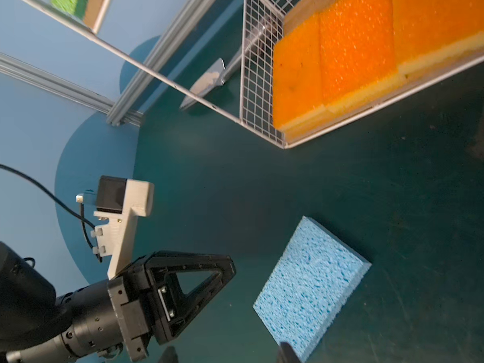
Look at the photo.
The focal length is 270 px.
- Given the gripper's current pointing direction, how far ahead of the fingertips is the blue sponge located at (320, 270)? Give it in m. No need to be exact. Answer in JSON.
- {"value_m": 0.15}
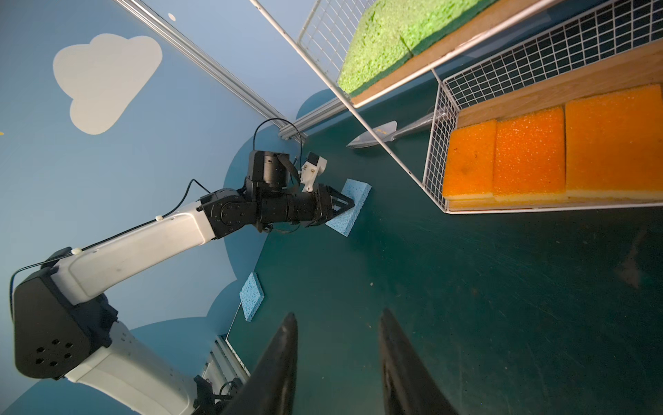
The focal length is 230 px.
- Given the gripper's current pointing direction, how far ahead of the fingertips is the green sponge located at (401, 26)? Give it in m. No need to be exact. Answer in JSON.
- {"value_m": 0.14}
